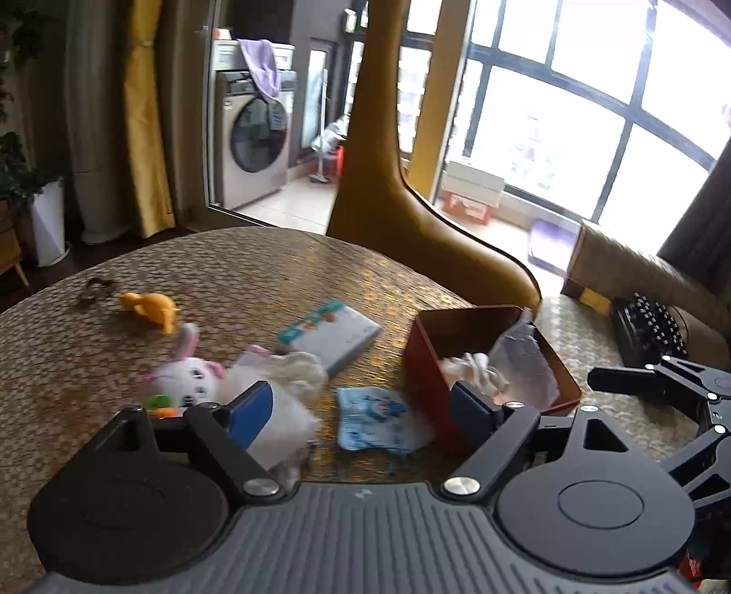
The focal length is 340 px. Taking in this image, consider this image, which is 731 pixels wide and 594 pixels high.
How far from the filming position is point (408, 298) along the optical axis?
1.837ft

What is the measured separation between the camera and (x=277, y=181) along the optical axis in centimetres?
212.8

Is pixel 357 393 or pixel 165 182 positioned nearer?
pixel 357 393

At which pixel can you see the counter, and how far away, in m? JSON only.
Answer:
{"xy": [228, 273], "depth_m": 0.546}

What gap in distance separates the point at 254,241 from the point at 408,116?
2243mm

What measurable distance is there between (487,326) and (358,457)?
26.7cm

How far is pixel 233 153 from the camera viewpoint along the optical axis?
1.650 m

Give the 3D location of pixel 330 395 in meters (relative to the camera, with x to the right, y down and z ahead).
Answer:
(-0.036, 0.106, 0.391)

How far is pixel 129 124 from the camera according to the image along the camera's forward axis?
107.9 cm

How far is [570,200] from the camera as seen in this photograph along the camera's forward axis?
212.6 centimetres

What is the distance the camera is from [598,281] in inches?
27.70

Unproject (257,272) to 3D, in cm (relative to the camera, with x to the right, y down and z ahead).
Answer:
(-17.6, -5.6, 56.2)

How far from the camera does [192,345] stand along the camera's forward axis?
0.303m

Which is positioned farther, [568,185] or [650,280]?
[568,185]

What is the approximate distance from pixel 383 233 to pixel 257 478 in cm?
86.4

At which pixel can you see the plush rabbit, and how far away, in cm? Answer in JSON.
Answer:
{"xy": [182, 376], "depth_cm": 27.8}

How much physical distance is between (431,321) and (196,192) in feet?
4.994

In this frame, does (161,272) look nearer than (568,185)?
Yes

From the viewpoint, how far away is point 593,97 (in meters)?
1.618
